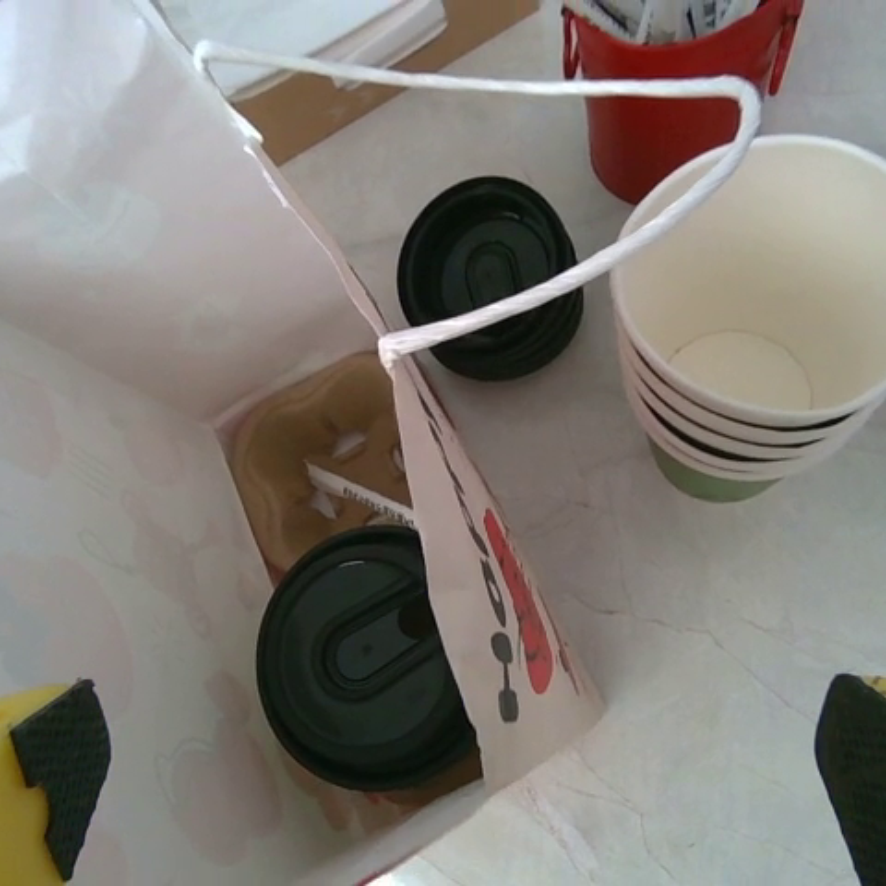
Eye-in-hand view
Prompt: 8 cm forward along the gripper axis — would that still leave it short of the bag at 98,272? Return JSON.
Response: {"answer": true}

Prompt: Is the black lid at 360,702 less than 20 cm from the gripper's fingertips? Return JSON.
Response: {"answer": true}

Prompt: how much to nudge the hand left or right for the bag
Give it in cm. No need to be exact. Return JSON. Use signs: + is right.
Response: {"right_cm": -12}

